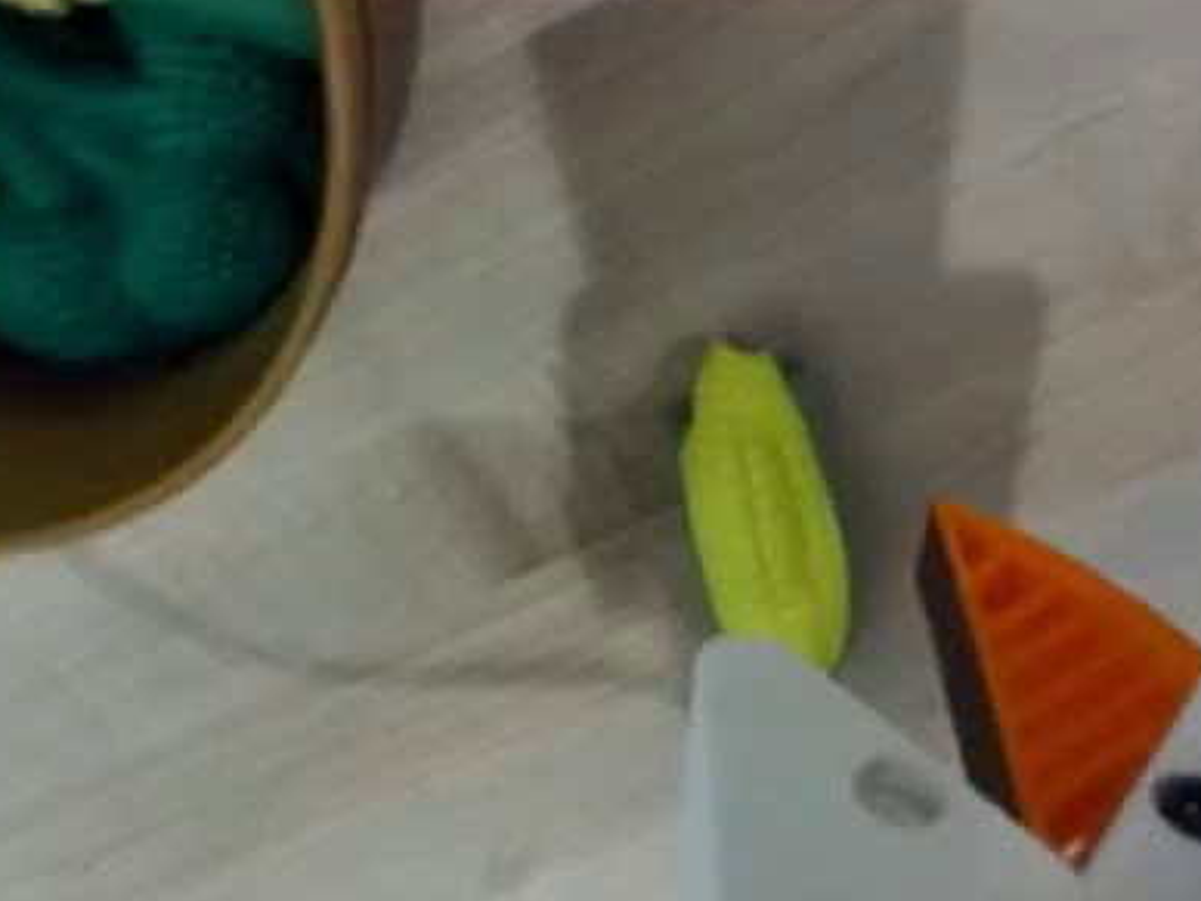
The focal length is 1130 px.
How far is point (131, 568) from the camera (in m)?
0.276
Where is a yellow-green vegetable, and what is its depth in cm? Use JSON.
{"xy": [766, 540], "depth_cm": 25.3}
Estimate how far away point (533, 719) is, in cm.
29.8
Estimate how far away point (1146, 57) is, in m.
0.245
